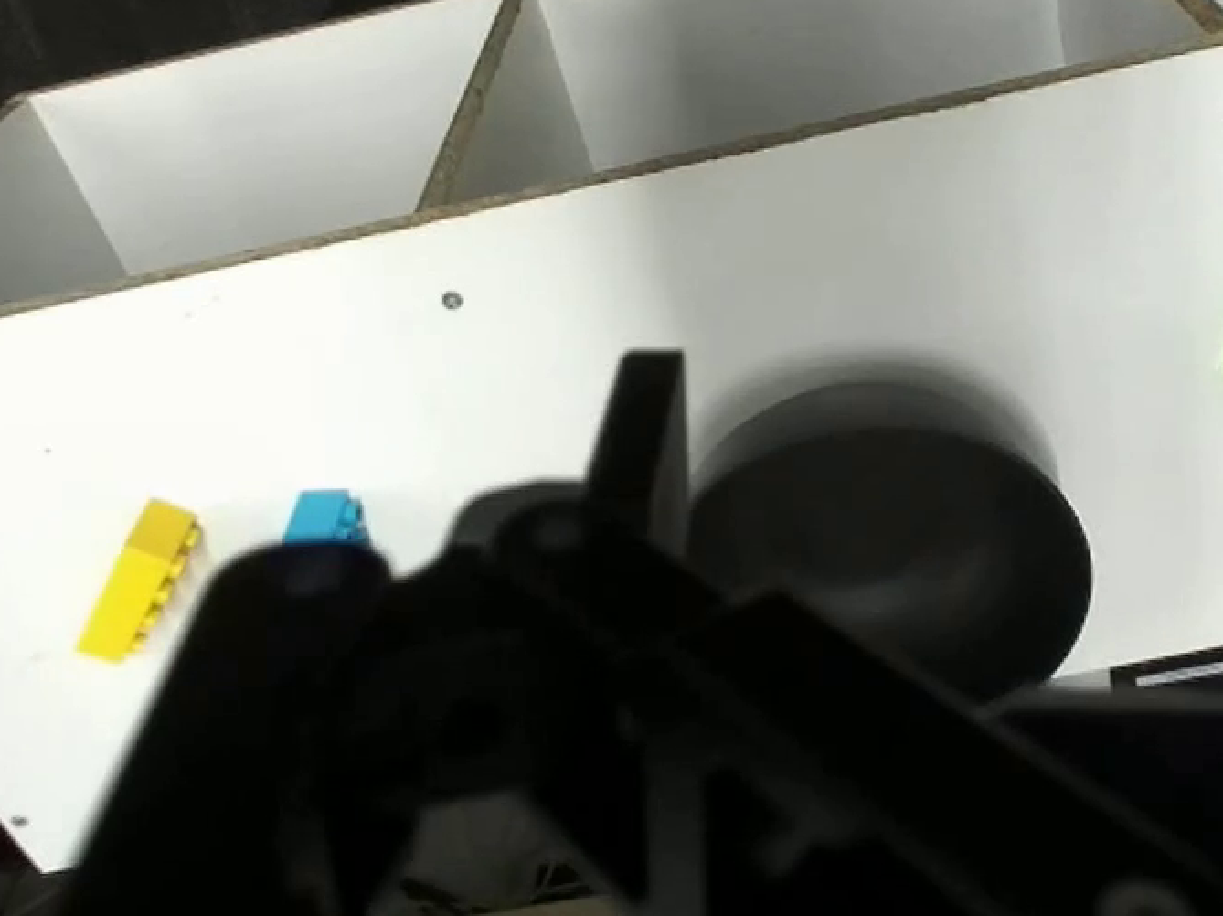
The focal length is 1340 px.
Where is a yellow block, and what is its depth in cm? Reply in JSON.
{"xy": [163, 536], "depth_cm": 53.6}
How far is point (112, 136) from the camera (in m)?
0.762
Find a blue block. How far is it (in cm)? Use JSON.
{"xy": [326, 505], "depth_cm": 54.6}
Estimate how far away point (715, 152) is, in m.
0.490
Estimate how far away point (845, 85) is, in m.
0.771
